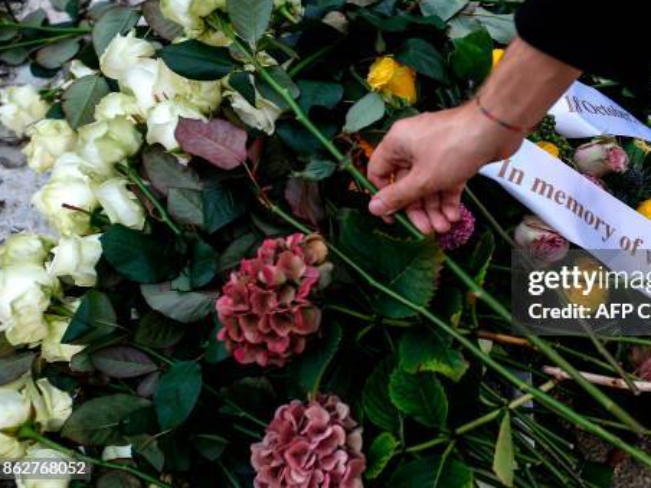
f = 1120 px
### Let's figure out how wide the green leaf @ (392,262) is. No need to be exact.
Edge to edge, the green leaf @ (392,262) spans 83 mm.

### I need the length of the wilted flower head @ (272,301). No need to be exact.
The longest measurement of the wilted flower head @ (272,301) is around 132 mm.

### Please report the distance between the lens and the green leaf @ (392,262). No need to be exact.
The green leaf @ (392,262) has a depth from the camera of 1096 mm.

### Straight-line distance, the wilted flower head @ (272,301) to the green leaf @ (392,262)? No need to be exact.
Measured point to point, the wilted flower head @ (272,301) and the green leaf @ (392,262) are 130 mm apart.

